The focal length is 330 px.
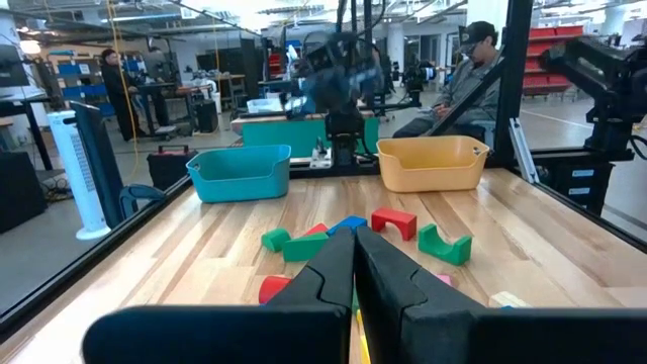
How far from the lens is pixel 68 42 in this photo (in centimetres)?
405.3

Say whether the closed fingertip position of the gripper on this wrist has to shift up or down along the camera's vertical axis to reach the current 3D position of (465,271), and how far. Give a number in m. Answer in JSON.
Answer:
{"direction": "down", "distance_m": 0.085}

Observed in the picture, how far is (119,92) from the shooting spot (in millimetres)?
3887

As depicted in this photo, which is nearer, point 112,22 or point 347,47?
point 347,47

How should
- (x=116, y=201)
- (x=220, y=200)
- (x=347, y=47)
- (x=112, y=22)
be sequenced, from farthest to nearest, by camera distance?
(x=112, y=22)
(x=116, y=201)
(x=220, y=200)
(x=347, y=47)

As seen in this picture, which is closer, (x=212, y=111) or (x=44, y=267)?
(x=44, y=267)

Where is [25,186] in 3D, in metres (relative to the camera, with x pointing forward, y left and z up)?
(2.867, 2.649, -0.014)

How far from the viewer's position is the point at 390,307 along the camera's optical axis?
0.220ft

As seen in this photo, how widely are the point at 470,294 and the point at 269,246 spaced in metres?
0.26

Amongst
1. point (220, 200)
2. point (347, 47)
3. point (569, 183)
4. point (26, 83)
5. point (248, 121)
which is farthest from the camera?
point (26, 83)

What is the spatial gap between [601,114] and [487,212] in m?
0.42

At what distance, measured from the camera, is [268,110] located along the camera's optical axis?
1.90 m

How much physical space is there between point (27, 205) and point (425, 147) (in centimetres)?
359.2

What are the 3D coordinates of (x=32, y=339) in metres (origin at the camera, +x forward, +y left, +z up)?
(0.337, 0.304, -0.160)

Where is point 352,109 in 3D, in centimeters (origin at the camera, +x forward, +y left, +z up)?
(70.5, -5.8, 16.2)

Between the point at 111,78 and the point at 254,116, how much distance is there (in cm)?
304.5

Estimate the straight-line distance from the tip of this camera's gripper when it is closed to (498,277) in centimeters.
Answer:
34.0

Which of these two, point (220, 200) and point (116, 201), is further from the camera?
point (116, 201)

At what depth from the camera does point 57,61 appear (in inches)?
154.18

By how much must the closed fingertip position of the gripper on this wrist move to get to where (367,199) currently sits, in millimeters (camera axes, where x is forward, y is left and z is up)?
(514, -70, -9)

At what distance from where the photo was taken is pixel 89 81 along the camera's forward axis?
4.10 metres

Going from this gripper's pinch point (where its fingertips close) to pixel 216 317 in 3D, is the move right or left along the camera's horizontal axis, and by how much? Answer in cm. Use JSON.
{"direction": "left", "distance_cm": 2.2}

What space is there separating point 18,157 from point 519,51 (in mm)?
3752

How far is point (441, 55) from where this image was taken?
3.63 m

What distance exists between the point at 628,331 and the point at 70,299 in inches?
20.25

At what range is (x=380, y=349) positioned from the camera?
0.244 feet

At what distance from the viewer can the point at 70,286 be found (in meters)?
0.42
